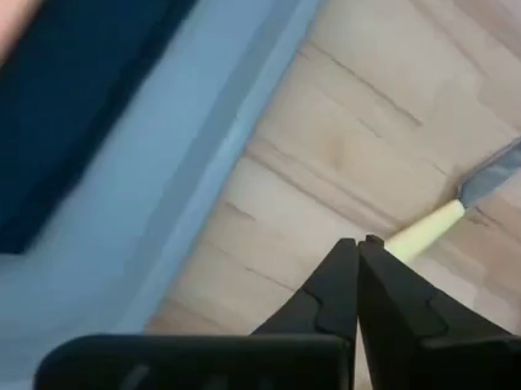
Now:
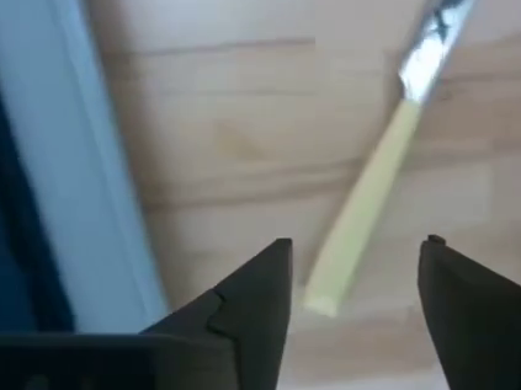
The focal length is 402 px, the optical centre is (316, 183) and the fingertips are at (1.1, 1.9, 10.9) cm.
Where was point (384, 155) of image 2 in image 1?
[425, 230]
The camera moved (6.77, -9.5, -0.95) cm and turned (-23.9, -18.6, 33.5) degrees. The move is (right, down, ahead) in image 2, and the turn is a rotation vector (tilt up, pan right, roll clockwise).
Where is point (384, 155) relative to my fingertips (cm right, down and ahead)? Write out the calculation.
Same point in image 1: (425, 230)
Lens distortion: small
Corrected for the turn = (425, 230) rotated by (23.9, 18.6, -33.5) degrees = (549, -73)
Disparity in y = -73 - 155 = -228 px
Pixels from centre = -73 - 183 = -256 px
Depth = (focal length * move down - pixels from centre * move ahead) / disparity = (402 * (-9.5) - (-256) * (-0.95)) / (-228) = (-3819 - 243.2) / (-228) = -4062.2 / (-228) = 17.8 cm
Right of the camera = (x - centre x) * depth / focal length = (384 - 316) * 17.8 / 402 = 3.0 cm
Down from the camera = (y - centre y) * depth / focal length = (155 - 183) * 17.8 / 402 = -1.2 cm
From the fingertips = (right, down, depth) - fingertips = (3.0, -1.2, 17.8) - (1.1, 1.9, 10.9) = (1.9, -3.1, 6.9) cm
Would closing now pinch that exact spot? no
